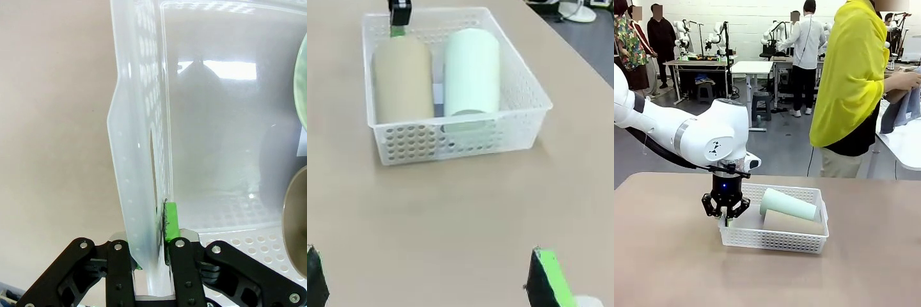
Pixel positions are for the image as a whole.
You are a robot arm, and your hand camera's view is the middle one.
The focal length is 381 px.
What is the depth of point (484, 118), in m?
0.411
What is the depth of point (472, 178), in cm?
44.0
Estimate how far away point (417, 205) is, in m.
0.411
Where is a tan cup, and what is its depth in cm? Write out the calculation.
Location: (403, 75)
Endpoints: (373, 80), (431, 77)
Span in the image = sqrt((431 - 373)^2 + (80 - 77)^2) = 58 px
Physical span ≈ 7.3 cm
Distance = focal length * physical span / span in the image = 381 * 7.3 / 58 = 48.0 cm
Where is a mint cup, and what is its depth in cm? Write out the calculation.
Location: (473, 71)
Endpoints: (443, 72), (500, 72)
Span in the image = 500 - 443 = 57 px
Physical span ≈ 7.3 cm
Distance = focal length * physical span / span in the image = 381 * 7.3 / 57 = 48.8 cm
